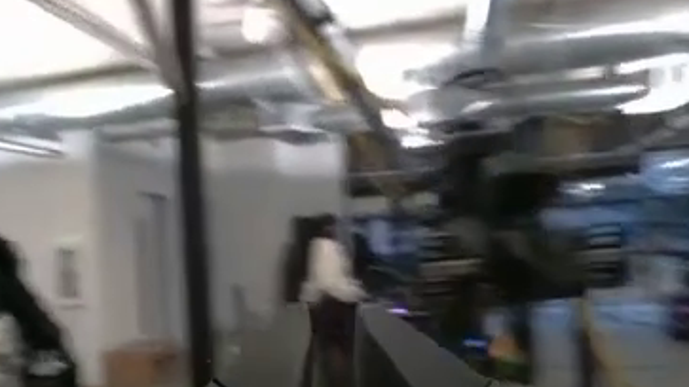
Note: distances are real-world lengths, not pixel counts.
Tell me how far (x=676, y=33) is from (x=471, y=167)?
4516 mm

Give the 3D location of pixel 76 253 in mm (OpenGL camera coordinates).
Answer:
(-2544, -567, -5634)

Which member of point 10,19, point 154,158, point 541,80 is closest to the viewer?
point 10,19

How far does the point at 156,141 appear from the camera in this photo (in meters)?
6.316

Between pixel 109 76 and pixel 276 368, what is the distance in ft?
19.157

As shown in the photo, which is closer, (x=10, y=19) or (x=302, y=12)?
(x=302, y=12)

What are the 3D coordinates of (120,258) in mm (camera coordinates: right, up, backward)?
(-2211, -645, -5891)

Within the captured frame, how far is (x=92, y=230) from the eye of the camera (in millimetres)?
5753

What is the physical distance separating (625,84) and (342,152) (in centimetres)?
235.2

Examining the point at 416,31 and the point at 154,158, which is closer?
the point at 416,31

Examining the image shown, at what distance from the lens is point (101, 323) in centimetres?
566.7

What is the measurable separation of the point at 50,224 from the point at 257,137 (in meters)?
2.115

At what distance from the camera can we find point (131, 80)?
5.475 meters

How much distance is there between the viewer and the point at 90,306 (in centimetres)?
562.8

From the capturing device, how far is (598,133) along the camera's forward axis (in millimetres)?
5301

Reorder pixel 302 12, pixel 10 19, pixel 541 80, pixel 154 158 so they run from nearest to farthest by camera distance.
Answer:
pixel 302 12 < pixel 10 19 < pixel 541 80 < pixel 154 158

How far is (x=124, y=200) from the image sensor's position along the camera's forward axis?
6.008m

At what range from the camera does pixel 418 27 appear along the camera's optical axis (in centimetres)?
434.2

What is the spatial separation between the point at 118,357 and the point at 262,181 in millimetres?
2123

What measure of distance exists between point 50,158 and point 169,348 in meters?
2.142

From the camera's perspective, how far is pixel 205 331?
0.858 m

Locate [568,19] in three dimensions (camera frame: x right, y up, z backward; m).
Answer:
(1.503, 1.173, -4.439)

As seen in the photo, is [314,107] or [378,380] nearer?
[378,380]
